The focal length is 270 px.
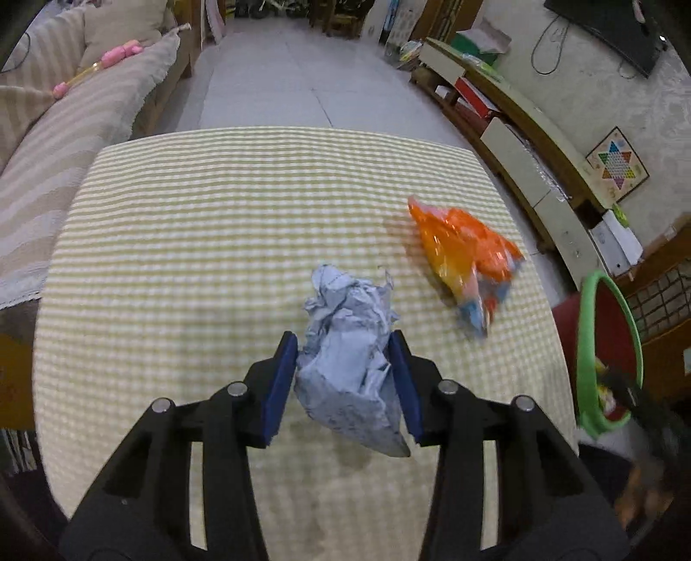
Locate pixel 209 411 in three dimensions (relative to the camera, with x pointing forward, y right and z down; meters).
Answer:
(0.061, -0.038, 0.040)

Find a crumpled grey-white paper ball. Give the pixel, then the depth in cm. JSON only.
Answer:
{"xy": [349, 346], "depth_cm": 9.8}

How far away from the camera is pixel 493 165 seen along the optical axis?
1161 millimetres

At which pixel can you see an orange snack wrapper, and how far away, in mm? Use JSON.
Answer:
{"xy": [467, 263], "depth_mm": 190}

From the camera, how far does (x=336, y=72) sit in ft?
4.62

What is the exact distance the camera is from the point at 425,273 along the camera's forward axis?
0.693 feet

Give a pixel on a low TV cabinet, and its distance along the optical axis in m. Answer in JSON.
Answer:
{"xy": [531, 152], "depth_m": 0.925}

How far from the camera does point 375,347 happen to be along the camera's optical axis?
0.316 ft

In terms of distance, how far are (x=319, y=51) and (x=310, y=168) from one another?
7.253 feet

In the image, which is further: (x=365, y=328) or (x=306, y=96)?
(x=306, y=96)

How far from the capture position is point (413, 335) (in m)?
0.18

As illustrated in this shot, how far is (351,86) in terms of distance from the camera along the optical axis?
51.87 inches

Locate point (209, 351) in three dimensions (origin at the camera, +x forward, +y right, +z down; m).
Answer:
(0.148, -0.086, 0.051)

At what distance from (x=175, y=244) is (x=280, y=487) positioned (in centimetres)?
18.6

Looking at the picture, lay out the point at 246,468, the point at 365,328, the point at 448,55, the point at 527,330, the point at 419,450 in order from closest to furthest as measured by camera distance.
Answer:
the point at 246,468, the point at 365,328, the point at 419,450, the point at 527,330, the point at 448,55

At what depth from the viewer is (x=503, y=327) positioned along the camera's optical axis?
0.20m

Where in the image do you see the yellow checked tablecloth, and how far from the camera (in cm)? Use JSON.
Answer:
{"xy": [195, 242], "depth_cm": 17.8}

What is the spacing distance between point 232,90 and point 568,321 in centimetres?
161.8

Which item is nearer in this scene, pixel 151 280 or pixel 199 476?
pixel 199 476

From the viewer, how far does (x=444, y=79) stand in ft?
4.22

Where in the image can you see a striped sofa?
(55, 128)

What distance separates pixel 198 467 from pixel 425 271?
22.2 cm
